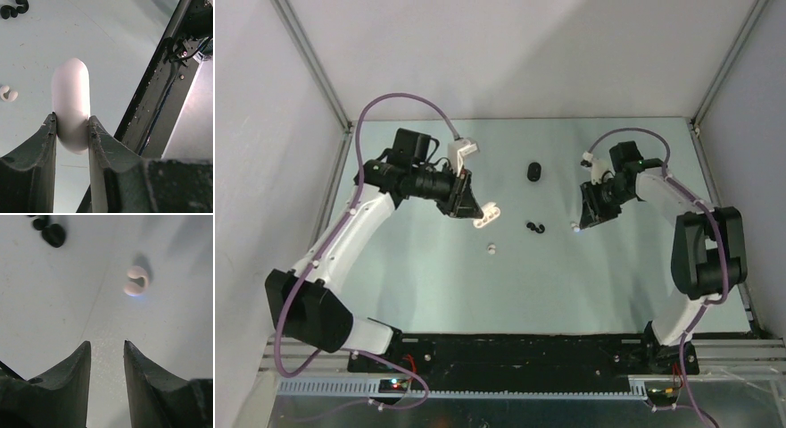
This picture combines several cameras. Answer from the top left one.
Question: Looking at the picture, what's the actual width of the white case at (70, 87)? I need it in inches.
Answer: I'd estimate 1.0 inches.

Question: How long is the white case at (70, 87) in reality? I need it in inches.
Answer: It's 2.4 inches long.

